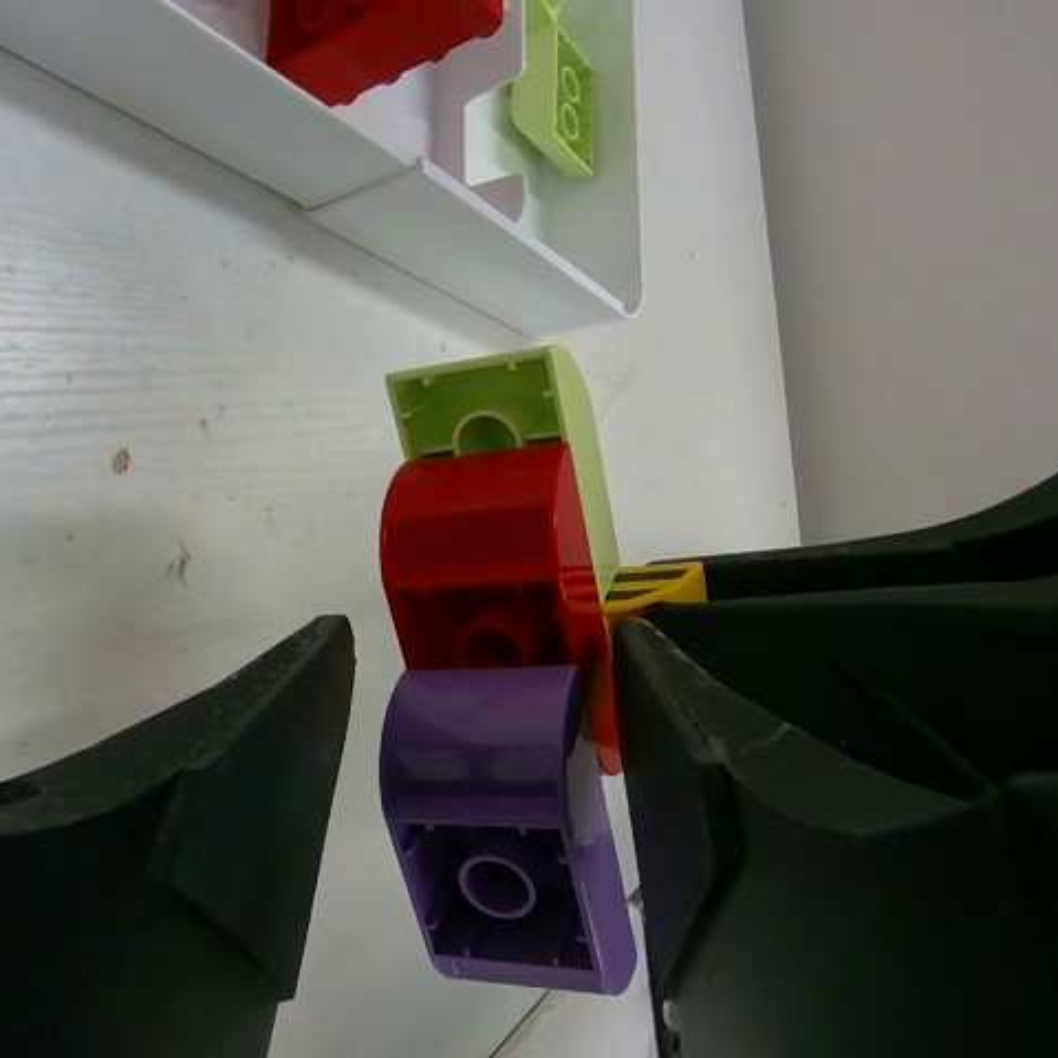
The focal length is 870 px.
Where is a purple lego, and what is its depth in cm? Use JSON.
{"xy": [490, 781], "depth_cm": 13.0}
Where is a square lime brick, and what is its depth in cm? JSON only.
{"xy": [505, 402], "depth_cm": 14.7}
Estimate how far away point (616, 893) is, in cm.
14.7
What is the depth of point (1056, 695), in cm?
14.9
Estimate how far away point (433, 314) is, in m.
0.287
